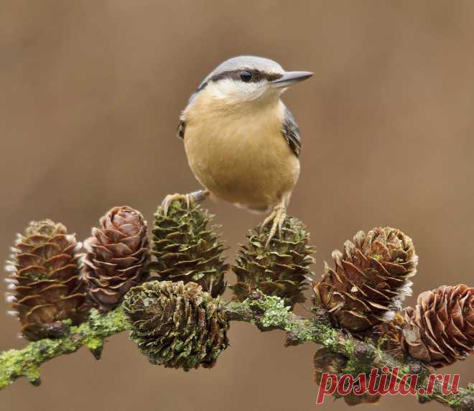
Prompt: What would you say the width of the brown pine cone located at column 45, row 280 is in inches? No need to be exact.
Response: 1 in

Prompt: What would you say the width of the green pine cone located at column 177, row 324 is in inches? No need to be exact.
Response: 1 in

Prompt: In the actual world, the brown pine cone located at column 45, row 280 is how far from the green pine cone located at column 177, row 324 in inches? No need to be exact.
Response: 2 in

